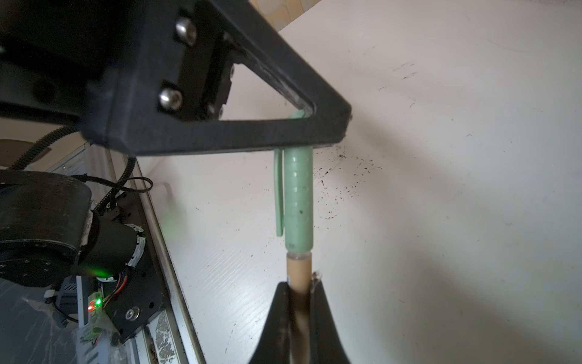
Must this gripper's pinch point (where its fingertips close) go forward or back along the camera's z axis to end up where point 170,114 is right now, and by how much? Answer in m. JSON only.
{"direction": "back", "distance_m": 0.026}

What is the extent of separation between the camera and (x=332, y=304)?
0.210m

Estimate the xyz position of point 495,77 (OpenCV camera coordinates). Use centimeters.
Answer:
(28.0, -13.2, 28.9)

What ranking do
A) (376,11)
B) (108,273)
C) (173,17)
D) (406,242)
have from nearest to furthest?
(173,17)
(406,242)
(108,273)
(376,11)

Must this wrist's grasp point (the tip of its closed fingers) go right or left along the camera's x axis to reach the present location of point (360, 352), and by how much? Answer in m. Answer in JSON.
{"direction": "right", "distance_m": 0.058}

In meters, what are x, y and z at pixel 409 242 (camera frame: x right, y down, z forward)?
(0.119, 0.067, 0.219)

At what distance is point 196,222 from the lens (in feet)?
0.959

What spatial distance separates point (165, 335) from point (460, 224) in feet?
1.127

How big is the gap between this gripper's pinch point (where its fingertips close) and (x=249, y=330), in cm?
16.7

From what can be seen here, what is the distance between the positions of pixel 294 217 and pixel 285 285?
28 millimetres

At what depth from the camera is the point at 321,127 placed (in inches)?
3.18

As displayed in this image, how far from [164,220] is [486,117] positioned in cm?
46.7

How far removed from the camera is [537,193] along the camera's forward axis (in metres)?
0.213

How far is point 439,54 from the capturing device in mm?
333

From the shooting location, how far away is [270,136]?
0.254 ft

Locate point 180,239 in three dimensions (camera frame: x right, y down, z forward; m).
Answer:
(-0.166, 0.082, 0.286)

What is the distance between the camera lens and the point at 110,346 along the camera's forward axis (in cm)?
22.6

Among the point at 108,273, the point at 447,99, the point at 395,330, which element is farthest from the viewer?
the point at 447,99

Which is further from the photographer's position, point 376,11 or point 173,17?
point 376,11

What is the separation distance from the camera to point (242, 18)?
0.068 m

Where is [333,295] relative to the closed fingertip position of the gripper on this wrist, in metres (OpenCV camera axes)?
(0.038, 0.066, 0.119)

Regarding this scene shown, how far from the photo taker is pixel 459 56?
1.052 feet

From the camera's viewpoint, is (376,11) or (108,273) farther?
(376,11)

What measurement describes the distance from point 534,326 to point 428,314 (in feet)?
0.261

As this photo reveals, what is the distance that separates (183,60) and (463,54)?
41.7 cm

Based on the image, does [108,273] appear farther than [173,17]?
Yes

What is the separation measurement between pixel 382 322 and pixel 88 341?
32.0cm
